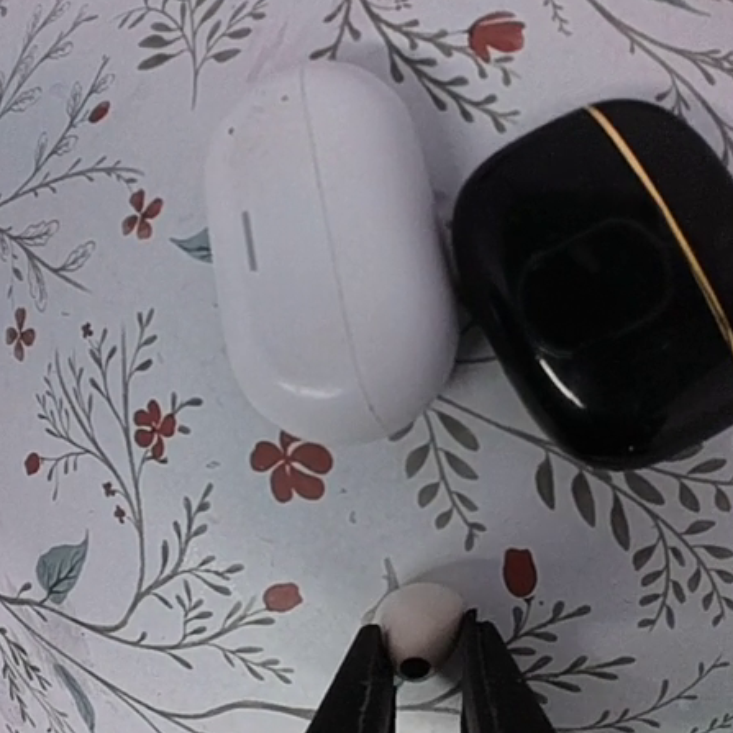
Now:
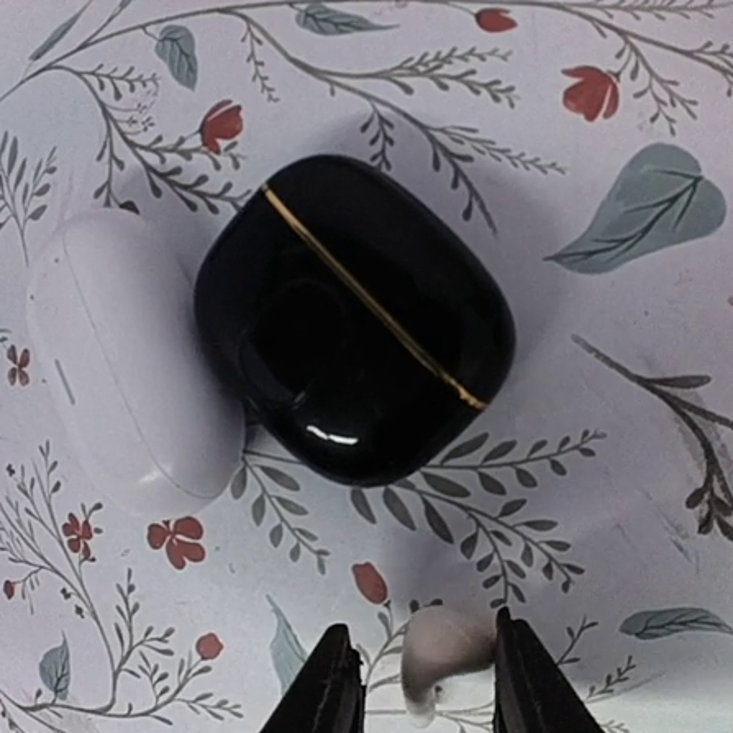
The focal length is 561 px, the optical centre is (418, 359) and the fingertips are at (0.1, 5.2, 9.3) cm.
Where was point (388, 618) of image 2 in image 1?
[523, 615]
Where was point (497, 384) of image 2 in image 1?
out of view
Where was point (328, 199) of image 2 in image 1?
[662, 149]
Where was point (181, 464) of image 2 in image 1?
[388, 382]
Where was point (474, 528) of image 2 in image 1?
[655, 539]
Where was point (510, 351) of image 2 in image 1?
out of view
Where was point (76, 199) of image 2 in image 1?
[284, 53]
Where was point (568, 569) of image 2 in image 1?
[725, 603]
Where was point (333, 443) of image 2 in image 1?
[577, 410]
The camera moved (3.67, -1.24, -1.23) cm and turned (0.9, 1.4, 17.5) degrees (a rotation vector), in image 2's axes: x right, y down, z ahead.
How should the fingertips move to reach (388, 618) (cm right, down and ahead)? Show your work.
Match in image 1: (523, 615)
Lens distortion: significant, but it mostly cancels in the depth
With the camera's turn undone = (523, 615) rotated by (-0.9, -1.4, -17.5) degrees = (583, 583)
Shift in x = 583 - 388 = 195 px
Pixels from centre = 583 - 418 = 165 px
Depth = (focal length * move right - pixels from centre * move ahead) / shift = (561 * 3.67 - 165 * (-1.23)) / 195 = (2058.87 - (-202.95)) / 195 = 2261.82 / 195 = 11.6 cm
Right of the camera: about -0.7 cm
Down from the camera: about 5.8 cm
From the fingertips = (right, down, depth) - fingertips = (-0.7, 5.8, 11.6) - (0.1, 5.2, 9.3) = (-0.8, 0.6, 2.3) cm
If I closed now, would that point be between the fingertips? no
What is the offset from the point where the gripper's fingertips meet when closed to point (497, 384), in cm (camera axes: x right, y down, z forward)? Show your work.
Match in image 1: out of view, so can't triangulate
Estimated depth: about 8.4 cm
Right of the camera = (x - centre x) * depth / focal length = (497 - 418) * 8.4 / 561 = 1.2 cm
Down from the camera = (y - centre y) * depth / focal length = (384 - 359) * 8.4 / 561 = 0.4 cm
From the fingertips = (right, down, depth) - fingertips = (1.2, 0.4, 8.4) - (0.1, 5.2, 9.3) = (1.1, -4.8, -0.9) cm
If I closed now, would that point be between the fingertips? no
